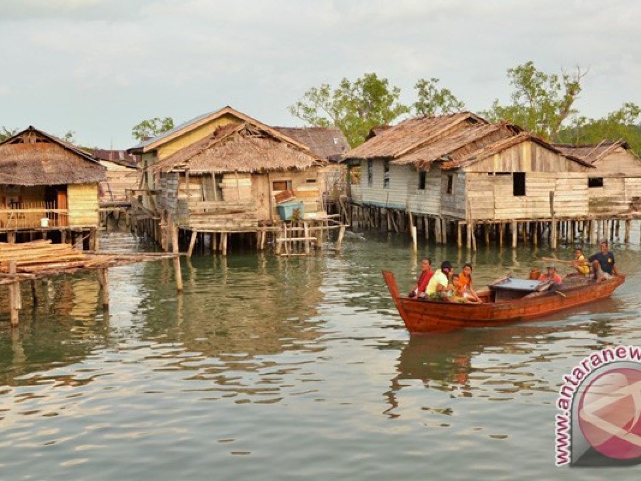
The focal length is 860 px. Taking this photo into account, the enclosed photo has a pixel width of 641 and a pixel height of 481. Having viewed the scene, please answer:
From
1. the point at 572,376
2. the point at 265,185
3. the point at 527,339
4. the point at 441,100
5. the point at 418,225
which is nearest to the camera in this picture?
the point at 572,376

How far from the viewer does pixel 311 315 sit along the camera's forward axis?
75.6 ft

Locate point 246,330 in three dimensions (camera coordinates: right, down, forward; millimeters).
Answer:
(-1843, 2222, 21297)

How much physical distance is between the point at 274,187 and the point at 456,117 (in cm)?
1064

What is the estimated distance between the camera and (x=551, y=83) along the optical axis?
232 ft

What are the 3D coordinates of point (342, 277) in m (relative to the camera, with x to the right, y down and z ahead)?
(0.77, 1.29, 29.93)

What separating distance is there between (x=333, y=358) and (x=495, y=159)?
19204mm

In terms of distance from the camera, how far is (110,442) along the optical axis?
13381mm

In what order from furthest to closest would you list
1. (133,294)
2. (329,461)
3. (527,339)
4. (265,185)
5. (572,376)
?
(265,185)
(133,294)
(527,339)
(572,376)
(329,461)

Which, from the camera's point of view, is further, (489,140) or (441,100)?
(441,100)

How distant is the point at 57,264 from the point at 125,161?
41180 mm

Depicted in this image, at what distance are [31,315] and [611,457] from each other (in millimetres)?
16157

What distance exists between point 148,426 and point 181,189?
22.2 m

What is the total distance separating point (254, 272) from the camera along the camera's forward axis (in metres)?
31.3

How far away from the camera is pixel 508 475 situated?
1191 centimetres

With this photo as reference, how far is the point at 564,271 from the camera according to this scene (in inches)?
1214

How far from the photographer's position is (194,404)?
15.1m

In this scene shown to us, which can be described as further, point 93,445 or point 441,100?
point 441,100

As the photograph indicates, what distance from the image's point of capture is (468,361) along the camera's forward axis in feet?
58.7

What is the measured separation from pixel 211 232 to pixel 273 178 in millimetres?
3926

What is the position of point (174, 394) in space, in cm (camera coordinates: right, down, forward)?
(-267, 281, 1576)

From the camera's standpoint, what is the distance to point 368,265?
3301cm

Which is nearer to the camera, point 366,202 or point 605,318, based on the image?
point 605,318
